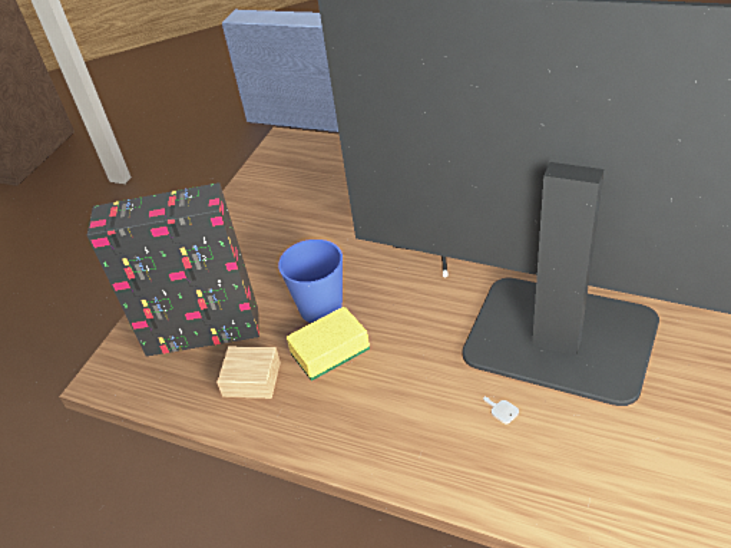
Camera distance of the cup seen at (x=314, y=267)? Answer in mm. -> about 1089 mm
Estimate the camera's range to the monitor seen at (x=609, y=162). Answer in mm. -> about 797 mm
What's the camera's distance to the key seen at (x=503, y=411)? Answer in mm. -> about 930 mm
